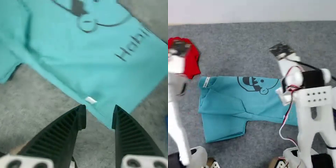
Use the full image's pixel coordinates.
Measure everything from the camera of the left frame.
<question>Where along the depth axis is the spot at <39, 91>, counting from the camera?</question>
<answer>25.0cm</answer>
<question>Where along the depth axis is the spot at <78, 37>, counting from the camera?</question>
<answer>23.1cm</answer>
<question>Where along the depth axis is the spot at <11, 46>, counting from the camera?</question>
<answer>23.5cm</answer>
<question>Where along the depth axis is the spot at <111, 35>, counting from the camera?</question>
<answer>23.0cm</answer>
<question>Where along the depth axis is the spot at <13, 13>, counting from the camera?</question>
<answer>22.5cm</answer>
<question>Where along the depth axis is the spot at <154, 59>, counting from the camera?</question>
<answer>23.7cm</answer>
